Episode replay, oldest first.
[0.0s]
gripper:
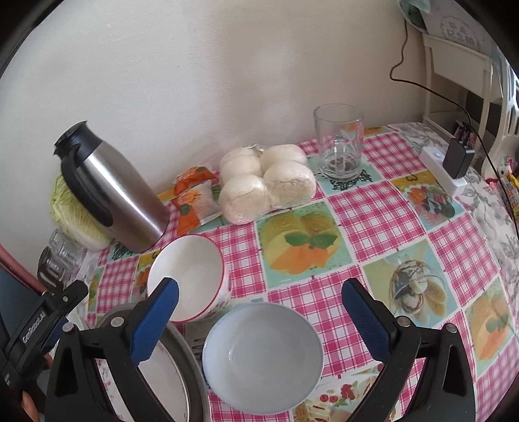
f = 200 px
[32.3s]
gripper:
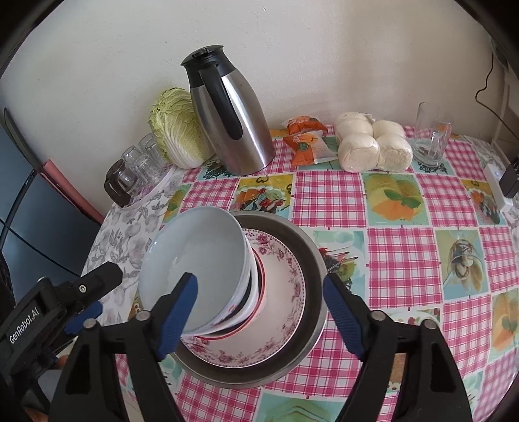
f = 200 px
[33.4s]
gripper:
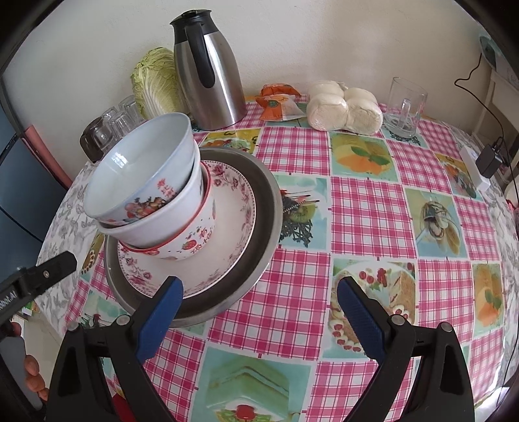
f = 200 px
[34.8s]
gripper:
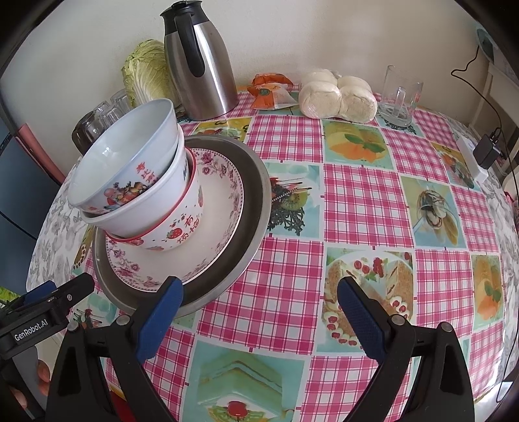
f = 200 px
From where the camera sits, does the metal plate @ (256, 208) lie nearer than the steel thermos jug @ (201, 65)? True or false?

True

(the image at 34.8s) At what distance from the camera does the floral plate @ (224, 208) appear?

Depth: 21.1 centimeters.

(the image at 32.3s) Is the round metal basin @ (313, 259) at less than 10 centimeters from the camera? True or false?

False

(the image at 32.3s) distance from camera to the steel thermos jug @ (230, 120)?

Around 26.7 centimeters.

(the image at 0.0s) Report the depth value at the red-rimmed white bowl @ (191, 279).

Around 27.1 centimeters.

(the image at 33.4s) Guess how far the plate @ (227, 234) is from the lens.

Roughly 22.0 centimeters.

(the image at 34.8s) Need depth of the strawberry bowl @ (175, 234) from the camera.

Maybe 16.6 centimeters.

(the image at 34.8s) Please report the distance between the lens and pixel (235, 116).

Roughly 36.0 centimeters.

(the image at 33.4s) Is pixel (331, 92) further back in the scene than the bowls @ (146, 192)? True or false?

True

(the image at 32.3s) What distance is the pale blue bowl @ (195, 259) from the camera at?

Approximately 17.9 centimeters.

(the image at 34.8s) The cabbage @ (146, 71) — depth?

The camera is 28.0 centimeters from the cabbage @ (146, 71).

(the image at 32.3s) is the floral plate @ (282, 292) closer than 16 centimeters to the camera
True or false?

False

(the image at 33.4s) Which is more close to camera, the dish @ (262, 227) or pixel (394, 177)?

That would be the dish @ (262, 227).

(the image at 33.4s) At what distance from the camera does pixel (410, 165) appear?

Around 26.3 centimeters.

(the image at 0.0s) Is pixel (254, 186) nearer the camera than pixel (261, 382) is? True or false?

False

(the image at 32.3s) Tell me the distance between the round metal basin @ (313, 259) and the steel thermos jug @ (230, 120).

About 22.6 centimeters, straight-line.

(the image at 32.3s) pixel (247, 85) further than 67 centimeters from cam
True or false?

False

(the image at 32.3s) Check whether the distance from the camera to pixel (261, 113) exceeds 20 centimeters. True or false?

True

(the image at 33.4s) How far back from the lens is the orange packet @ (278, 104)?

I'd estimate 33.5 centimeters.

